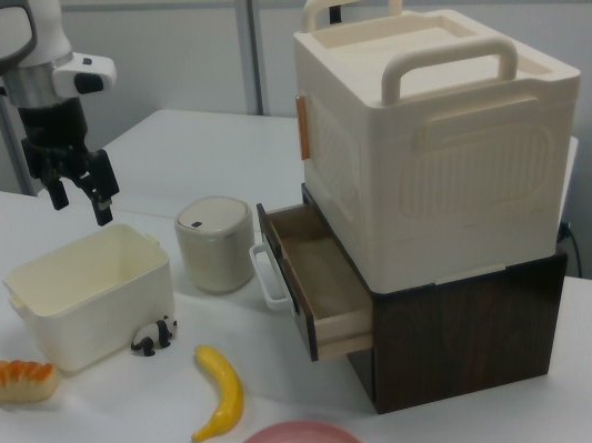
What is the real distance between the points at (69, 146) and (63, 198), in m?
0.13
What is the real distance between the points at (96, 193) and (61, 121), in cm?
9.9
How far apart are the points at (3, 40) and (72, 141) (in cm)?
16.2
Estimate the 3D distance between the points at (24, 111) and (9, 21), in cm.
14.4
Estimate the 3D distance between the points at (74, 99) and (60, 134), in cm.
5.0
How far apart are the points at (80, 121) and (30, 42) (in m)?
0.13
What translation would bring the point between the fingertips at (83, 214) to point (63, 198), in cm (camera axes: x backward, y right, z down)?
-2.1, -3.3, -2.5
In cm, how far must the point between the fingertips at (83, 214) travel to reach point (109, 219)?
5.5
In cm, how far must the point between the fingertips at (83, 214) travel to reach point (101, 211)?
5.7
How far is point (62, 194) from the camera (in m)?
0.93
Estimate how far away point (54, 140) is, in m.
0.81
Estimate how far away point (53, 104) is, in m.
0.80
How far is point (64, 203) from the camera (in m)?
0.94
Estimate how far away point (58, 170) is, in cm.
87.2
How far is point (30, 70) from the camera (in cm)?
75.7
